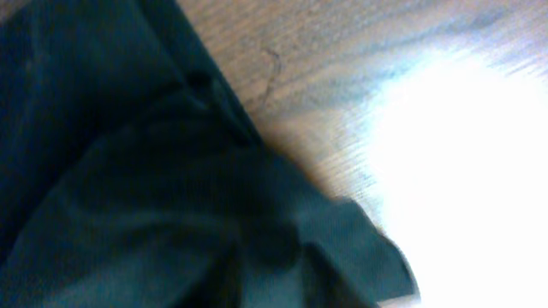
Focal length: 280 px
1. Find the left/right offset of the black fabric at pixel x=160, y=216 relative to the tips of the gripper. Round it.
It's 4 centimetres to the left.
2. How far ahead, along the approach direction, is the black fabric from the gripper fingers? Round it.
The black fabric: 1 centimetre.
